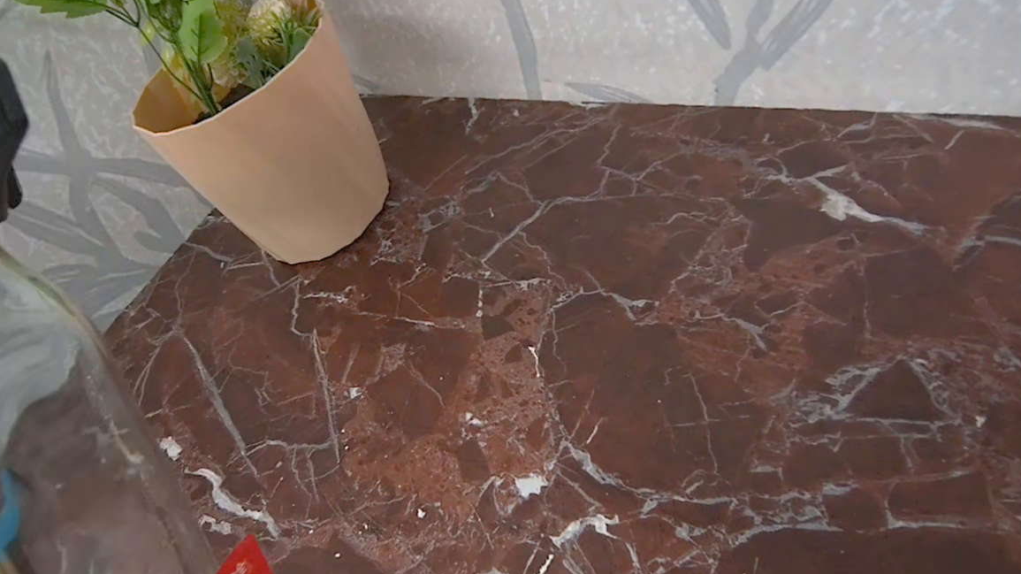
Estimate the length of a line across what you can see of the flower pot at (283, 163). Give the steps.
Actual span ≈ 16.9 cm
Edges: (191, 184), (366, 117)
Span in the image = sqrt((366 - 191)^2 + (184 - 117)^2) = 187 px
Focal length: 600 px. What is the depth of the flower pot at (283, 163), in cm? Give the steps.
Distance from the camera = focal length * actual span / span in the image = 600 * 16.9 / 187 = 54.2 cm
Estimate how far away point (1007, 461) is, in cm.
31.3
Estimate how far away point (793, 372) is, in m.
0.380
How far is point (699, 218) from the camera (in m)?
0.481
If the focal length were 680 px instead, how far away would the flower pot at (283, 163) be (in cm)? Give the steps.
Distance from the camera = focal length * actual span / span in the image = 680 * 16.9 / 187 = 61.5 cm
